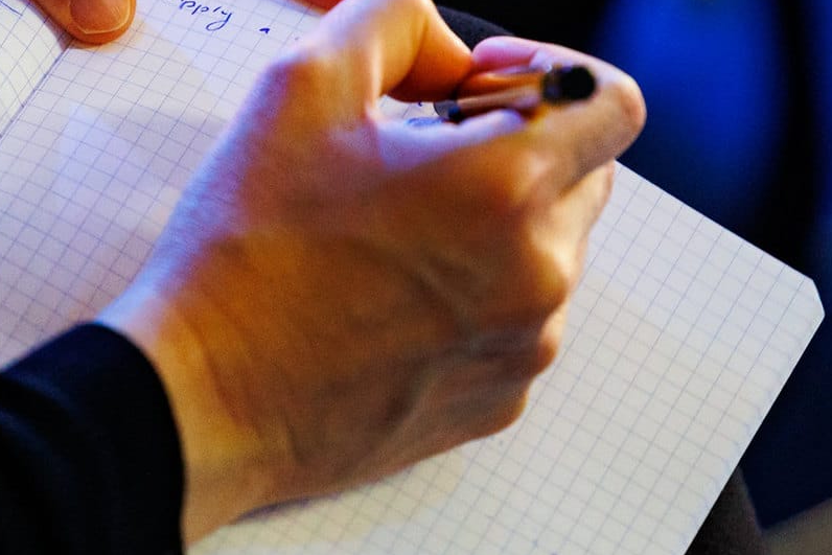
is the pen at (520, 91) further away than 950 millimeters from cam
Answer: no
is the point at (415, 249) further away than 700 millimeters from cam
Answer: no
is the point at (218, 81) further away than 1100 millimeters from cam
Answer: no
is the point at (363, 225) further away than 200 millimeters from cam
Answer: yes
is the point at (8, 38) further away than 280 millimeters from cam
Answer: yes
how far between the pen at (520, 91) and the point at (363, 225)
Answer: about 4.7 centimeters
